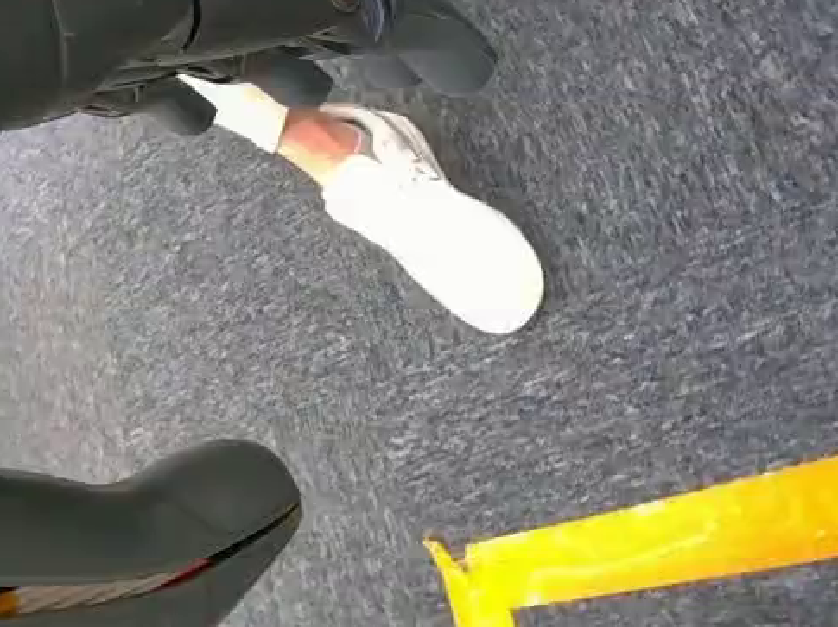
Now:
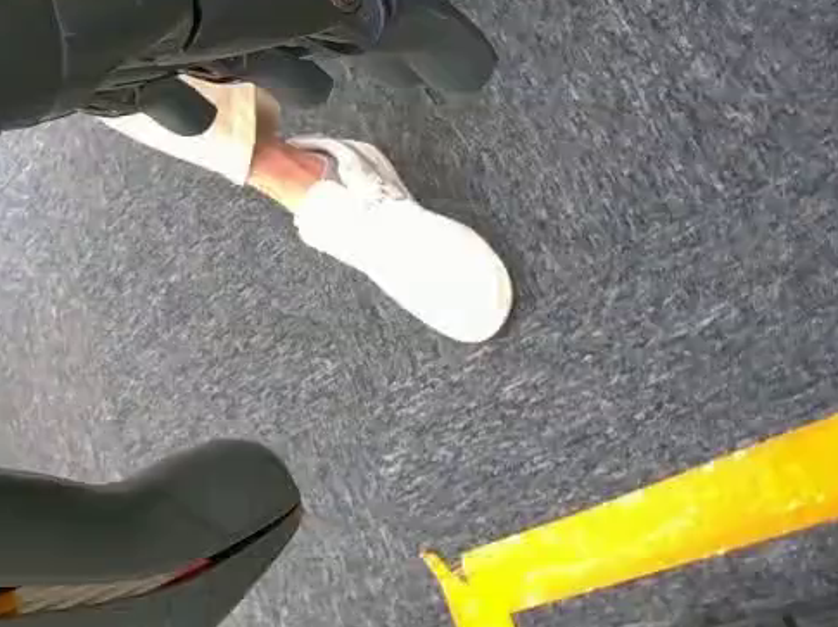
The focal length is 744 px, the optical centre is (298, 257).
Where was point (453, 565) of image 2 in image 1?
[456, 555]
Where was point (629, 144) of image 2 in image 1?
[683, 142]
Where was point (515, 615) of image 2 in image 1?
[516, 612]
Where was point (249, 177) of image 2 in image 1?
[278, 146]
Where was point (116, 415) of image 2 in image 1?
[120, 369]
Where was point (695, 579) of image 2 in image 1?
[708, 596]
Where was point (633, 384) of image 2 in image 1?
[662, 392]
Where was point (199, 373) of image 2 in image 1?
[208, 337]
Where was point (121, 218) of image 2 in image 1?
[138, 170]
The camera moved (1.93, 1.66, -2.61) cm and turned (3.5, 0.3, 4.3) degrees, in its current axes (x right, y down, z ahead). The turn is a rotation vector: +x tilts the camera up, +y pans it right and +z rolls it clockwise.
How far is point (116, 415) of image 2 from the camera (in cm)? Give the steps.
Same point in image 1: (120, 369)
Lens distortion: small
Without the rotation = (120, 369) rotated by (-3.5, -0.3, -4.3) degrees = (125, 430)
Parallax in y = 430 - 415 = 15 px
Pixels from centre = 430 - 257 = 173 px
Depth = (focal length * move down - pixels from centre * move ahead) / parallax = (744 * 1.66 - 173 * (-2.61)) / 15 = (1235.04 - (-451.53)) / 15 = 1686.57 / 15 = 112.4 cm
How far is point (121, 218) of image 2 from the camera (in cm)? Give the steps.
Same point in image 1: (138, 170)
Lens distortion: small
Without the rotation = (138, 170) rotated by (-3.5, -0.3, -4.3) degrees = (130, 228)
Parallax in y = 228 - 218 = 10 px
Pixels from centre = 228 - 257 = -29 px
Depth = (focal length * move down - pixels from centre * move ahead) / parallax = (744 * 1.66 - (-29) * (-2.61)) / 10 = (1235.04 - 75.69) / 10 = 1159.35 / 10 = 115.9 cm
